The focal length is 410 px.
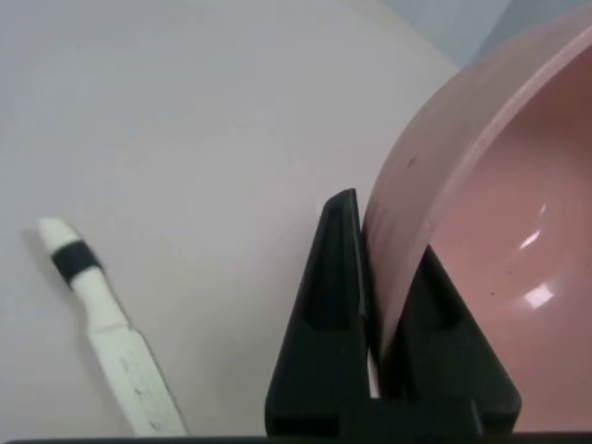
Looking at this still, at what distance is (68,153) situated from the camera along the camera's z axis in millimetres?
365

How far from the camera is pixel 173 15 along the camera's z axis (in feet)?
1.810

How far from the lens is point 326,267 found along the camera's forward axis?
0.298 feet

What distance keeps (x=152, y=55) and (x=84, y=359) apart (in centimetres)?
36.6

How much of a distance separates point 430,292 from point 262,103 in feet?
1.483

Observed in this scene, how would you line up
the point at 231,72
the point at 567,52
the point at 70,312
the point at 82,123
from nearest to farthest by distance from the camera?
the point at 567,52 → the point at 70,312 → the point at 82,123 → the point at 231,72

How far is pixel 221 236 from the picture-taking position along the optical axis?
35.1 centimetres

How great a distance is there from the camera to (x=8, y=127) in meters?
0.367

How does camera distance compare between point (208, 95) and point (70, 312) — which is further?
point (208, 95)

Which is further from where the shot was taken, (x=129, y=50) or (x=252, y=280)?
(x=129, y=50)

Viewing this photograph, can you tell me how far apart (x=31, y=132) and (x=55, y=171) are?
2.01 inches

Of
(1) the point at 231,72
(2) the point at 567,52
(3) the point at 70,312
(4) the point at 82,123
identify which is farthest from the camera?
(1) the point at 231,72

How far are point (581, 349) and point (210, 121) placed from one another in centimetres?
39.7

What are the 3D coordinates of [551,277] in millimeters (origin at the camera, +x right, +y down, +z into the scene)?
(96, 21, 146)

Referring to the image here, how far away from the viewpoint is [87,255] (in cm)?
29.3

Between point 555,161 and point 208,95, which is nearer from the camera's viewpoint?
point 555,161

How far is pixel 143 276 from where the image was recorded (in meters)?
0.309

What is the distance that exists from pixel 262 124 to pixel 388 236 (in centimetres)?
41.0

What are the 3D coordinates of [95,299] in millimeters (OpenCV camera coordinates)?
(-128, 50, 276)

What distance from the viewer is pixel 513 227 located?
0.143 m

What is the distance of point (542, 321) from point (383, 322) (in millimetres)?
102

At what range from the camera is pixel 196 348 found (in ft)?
0.937

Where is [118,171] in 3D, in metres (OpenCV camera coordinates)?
(-0.151, -0.044, 0.367)
